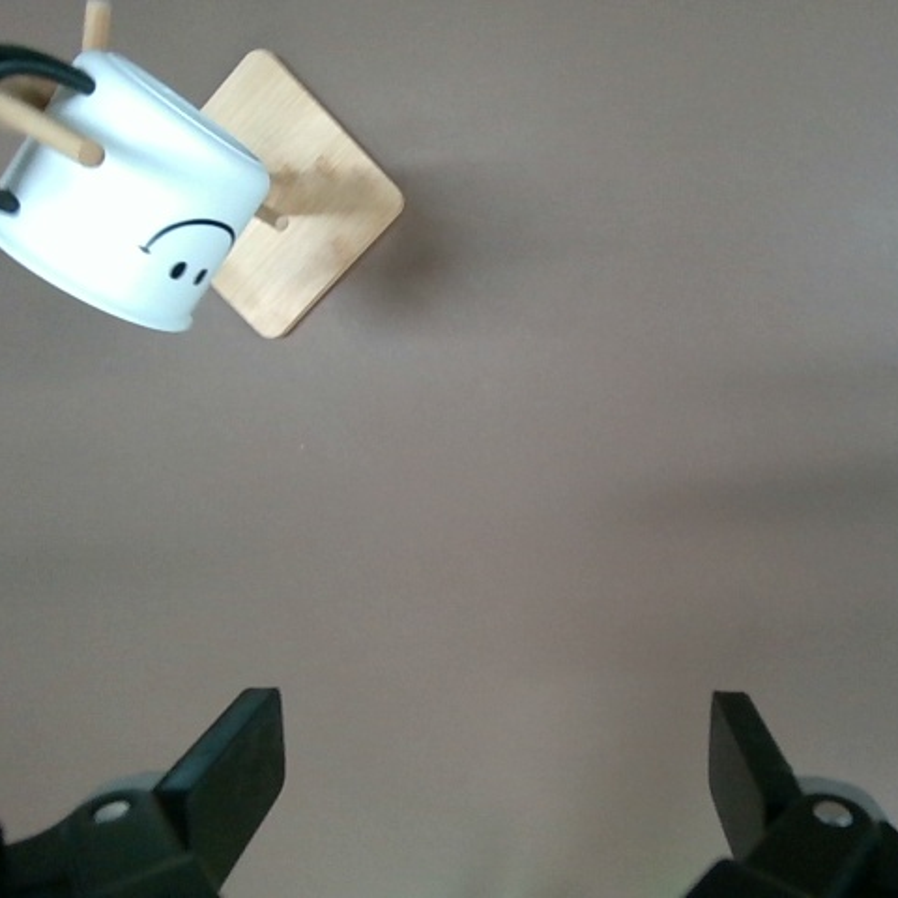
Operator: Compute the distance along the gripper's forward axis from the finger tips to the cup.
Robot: Something like 15.0 centimetres.
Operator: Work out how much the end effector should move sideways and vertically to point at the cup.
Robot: 16.2 centimetres left and 14.3 centimetres up in the end effector's frame.
